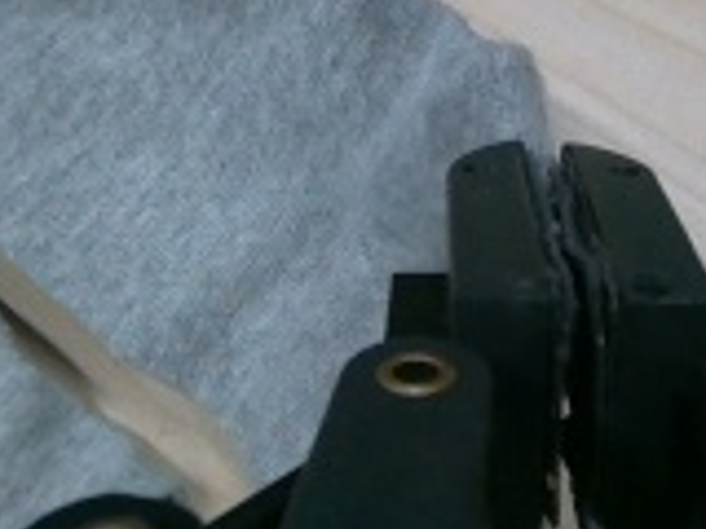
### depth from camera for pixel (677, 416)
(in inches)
approximately 2.9 in

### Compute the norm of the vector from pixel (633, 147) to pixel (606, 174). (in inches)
approximately 3.4 in

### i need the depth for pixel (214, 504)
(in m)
approximately 0.163 m

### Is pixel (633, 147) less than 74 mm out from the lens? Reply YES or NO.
NO

